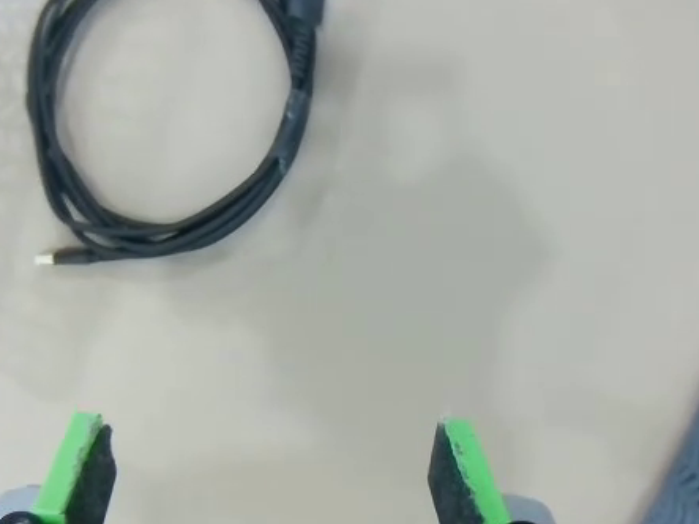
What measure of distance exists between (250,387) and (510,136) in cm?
18.1

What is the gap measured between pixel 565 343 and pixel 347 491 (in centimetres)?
13.9

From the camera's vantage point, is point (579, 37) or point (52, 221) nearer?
point (579, 37)

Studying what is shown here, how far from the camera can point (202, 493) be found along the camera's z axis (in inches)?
11.66

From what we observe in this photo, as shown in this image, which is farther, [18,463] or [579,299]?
[18,463]

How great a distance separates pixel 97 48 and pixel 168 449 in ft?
0.720

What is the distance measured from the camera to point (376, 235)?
0.909 ft

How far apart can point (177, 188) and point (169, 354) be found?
85 mm

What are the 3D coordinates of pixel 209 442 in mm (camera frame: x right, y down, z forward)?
(-76, 96, 292)

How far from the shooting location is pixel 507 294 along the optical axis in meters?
0.277

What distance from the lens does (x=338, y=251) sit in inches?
10.97

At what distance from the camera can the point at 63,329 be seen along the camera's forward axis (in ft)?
0.949

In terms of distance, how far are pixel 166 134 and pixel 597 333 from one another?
242mm

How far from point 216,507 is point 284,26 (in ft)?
0.839

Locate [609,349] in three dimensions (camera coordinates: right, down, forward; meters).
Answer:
(0.136, 0.045, 0.278)

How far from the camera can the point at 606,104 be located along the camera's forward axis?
0.867 feet

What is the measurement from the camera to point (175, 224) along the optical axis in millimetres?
261

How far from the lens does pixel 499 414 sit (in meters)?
0.284

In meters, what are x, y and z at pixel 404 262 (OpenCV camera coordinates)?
(0.027, 0.000, 0.278)

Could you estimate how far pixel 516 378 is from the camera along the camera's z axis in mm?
282
